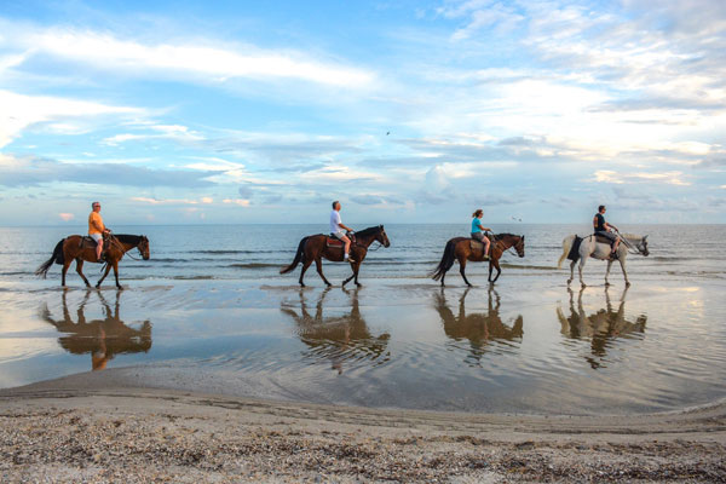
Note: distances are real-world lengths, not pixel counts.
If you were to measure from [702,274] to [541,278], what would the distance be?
27.0 ft

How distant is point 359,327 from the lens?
10125 millimetres

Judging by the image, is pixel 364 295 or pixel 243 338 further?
pixel 364 295

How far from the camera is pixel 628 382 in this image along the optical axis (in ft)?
20.5

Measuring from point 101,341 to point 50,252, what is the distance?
4574 cm

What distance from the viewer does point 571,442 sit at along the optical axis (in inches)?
168

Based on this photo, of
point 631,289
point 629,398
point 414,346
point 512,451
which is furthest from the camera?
point 631,289

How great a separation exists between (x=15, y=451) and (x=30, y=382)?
3.09 m

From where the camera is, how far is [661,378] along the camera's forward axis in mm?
6453

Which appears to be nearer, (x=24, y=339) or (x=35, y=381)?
(x=35, y=381)

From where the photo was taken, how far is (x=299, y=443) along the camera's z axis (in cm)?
409

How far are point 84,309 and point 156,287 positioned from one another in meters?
4.60

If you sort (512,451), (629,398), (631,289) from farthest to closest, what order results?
1. (631,289)
2. (629,398)
3. (512,451)

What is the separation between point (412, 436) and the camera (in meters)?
4.38

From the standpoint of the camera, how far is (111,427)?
441 cm

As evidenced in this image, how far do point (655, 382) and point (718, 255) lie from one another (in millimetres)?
38358

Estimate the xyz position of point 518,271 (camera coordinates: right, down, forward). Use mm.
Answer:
(7489, 1428, 23719)

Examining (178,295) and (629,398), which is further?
(178,295)

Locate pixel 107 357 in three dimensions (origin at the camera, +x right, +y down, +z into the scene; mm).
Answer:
(-4036, 1822, 7766)

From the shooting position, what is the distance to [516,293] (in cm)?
1535

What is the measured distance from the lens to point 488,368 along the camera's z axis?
22.9 feet

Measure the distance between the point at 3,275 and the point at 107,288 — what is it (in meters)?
11.6

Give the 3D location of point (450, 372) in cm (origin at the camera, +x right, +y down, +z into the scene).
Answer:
(122, 180, 683)
